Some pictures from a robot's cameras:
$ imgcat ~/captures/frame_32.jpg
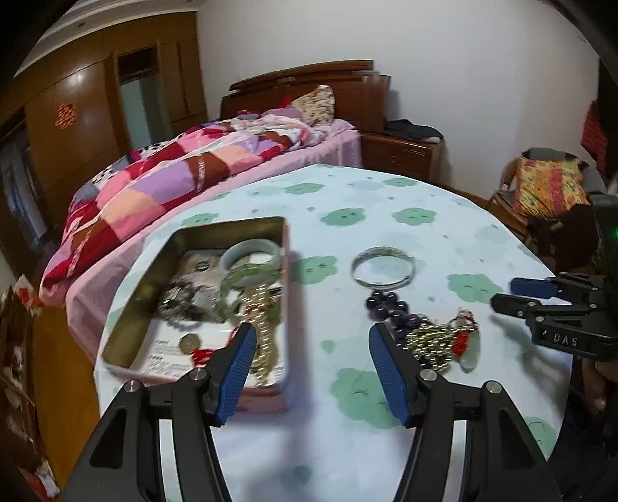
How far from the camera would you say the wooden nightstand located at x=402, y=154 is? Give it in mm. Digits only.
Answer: 1379
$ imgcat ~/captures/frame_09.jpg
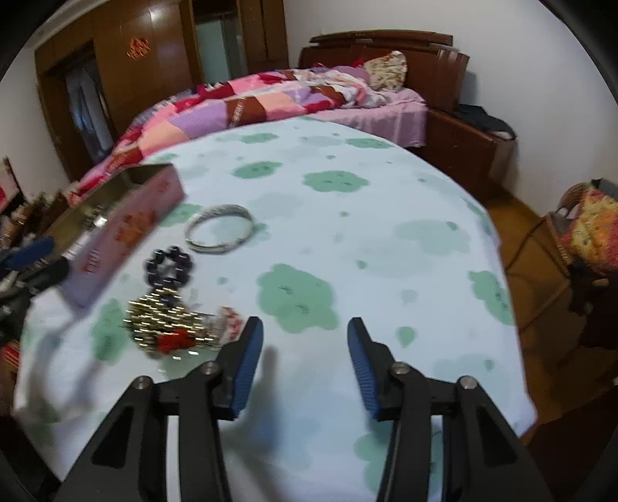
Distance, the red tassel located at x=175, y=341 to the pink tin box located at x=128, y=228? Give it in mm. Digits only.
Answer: 155
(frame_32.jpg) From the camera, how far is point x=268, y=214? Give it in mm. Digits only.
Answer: 360
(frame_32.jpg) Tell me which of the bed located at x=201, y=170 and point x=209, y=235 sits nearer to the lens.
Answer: point x=209, y=235
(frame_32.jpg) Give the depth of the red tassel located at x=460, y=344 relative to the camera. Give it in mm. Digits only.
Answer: 157
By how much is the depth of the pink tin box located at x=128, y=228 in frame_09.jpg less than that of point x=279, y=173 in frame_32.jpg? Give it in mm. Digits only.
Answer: 873
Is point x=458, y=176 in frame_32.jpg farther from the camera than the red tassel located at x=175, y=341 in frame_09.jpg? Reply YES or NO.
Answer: YES.
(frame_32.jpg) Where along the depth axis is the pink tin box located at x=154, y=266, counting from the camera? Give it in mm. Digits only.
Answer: 218
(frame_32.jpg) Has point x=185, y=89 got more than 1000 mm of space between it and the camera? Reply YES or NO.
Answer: YES.
